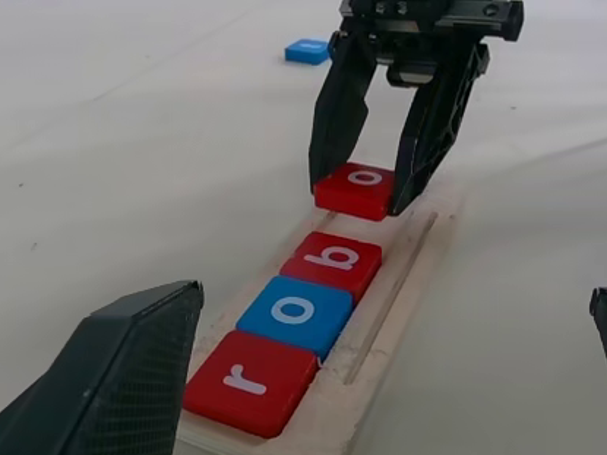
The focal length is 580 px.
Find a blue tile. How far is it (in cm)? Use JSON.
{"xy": [297, 313], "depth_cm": 19.2}
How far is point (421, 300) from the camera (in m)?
0.23
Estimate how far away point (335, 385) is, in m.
0.17
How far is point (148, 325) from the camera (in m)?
0.08
